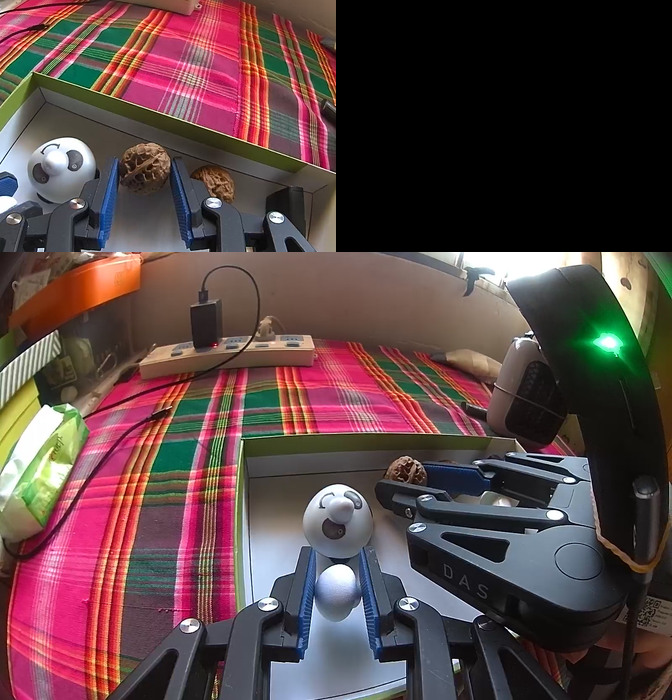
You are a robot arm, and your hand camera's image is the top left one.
To grasp the brown walnut seen at [145, 168], the gripper must open about 2.7 cm.
The brown walnut seen at [145, 168] has a depth from the camera of 10.5 cm.
In camera coordinates, the black block seen at [287, 199] has a depth of 9.6 cm.
